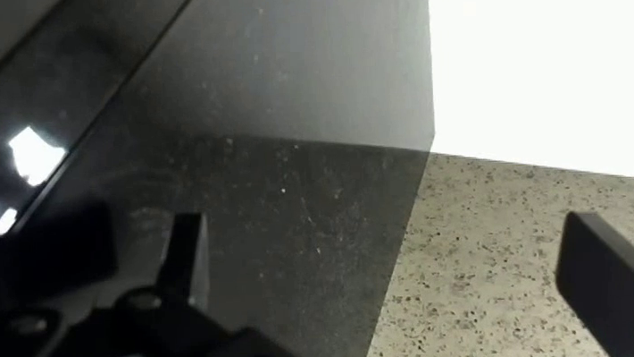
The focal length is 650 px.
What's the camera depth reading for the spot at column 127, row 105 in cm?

14.9 centimetres

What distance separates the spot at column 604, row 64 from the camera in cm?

49.8 centimetres

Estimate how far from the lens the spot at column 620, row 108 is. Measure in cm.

51.8 centimetres

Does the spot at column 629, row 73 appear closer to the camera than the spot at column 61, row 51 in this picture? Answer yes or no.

no

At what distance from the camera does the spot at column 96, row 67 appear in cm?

13.8 centimetres

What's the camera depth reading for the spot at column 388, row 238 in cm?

42.7 centimetres

